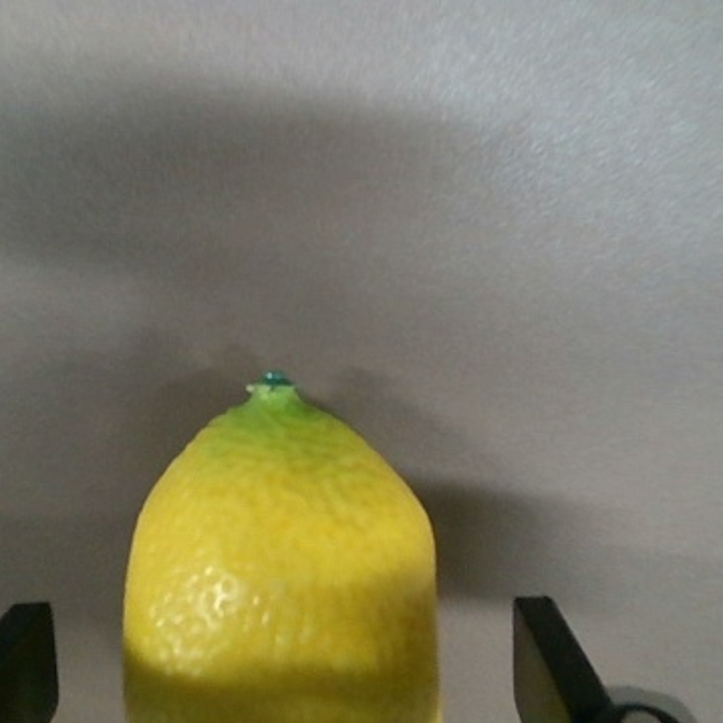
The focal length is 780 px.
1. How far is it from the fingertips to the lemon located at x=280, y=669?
Roughly 47 millimetres.
